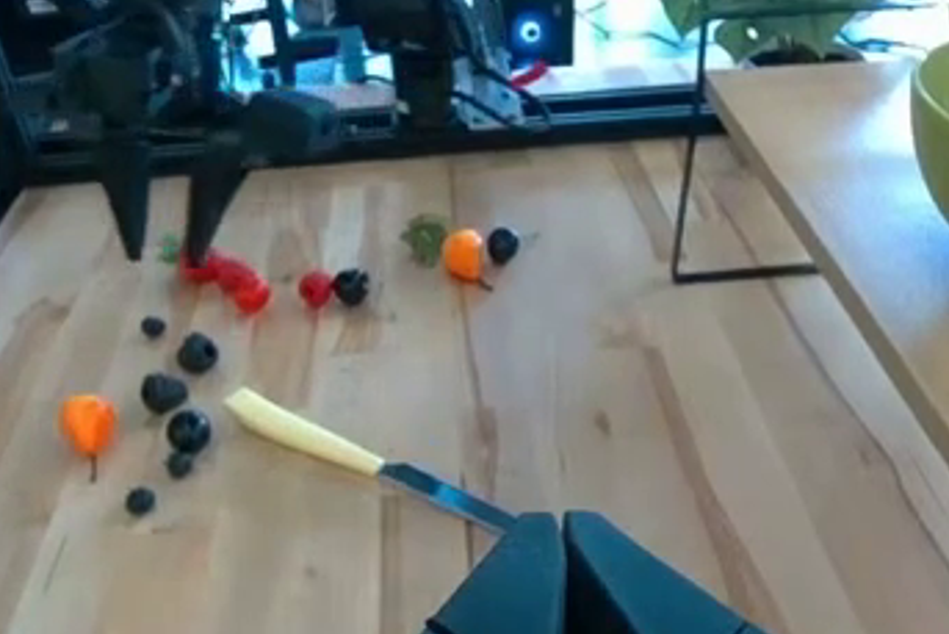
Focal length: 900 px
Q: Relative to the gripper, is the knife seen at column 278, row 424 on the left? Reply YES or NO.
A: YES
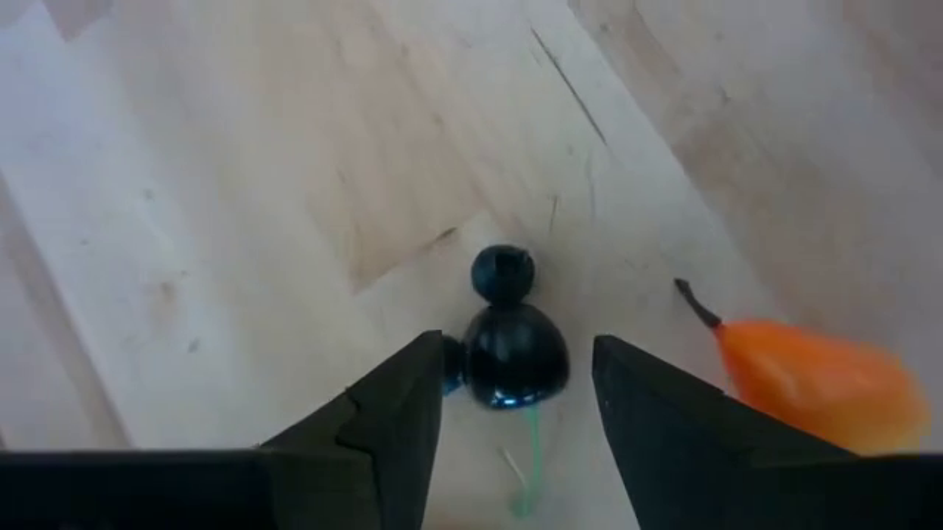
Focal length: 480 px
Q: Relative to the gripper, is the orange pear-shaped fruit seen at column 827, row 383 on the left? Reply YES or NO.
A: NO
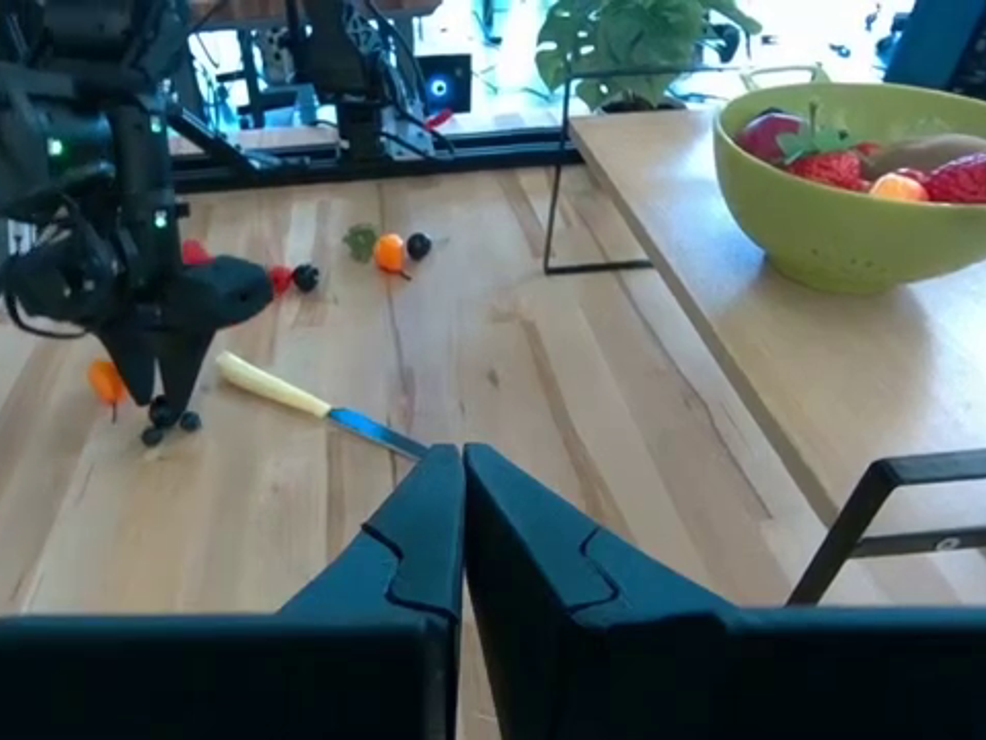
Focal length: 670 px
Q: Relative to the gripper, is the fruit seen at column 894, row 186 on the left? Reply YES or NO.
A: NO
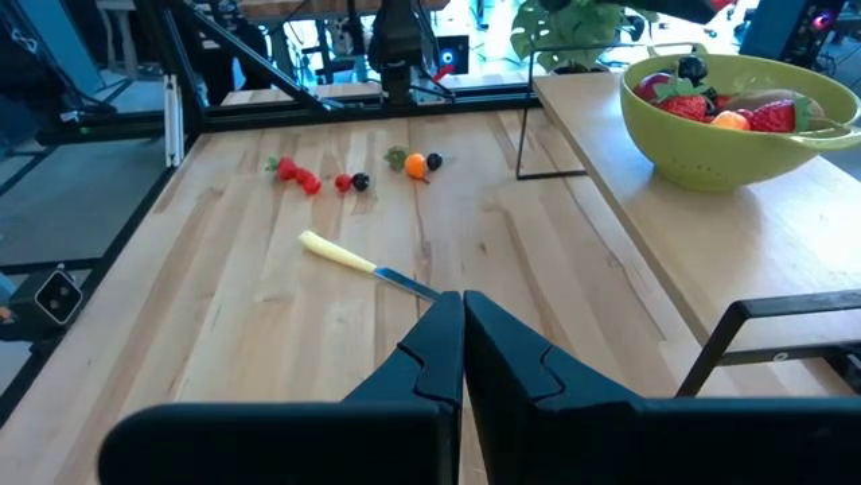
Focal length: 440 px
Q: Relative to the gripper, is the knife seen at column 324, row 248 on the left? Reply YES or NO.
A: YES
